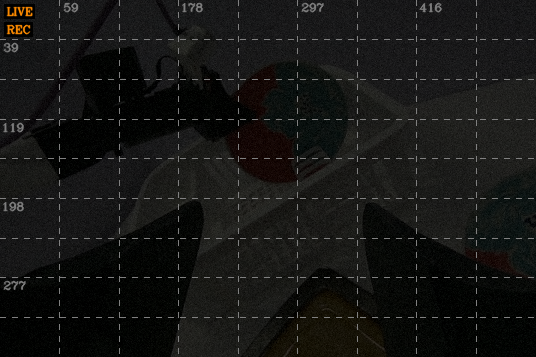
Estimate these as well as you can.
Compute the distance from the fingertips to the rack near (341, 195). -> 0.29 meters
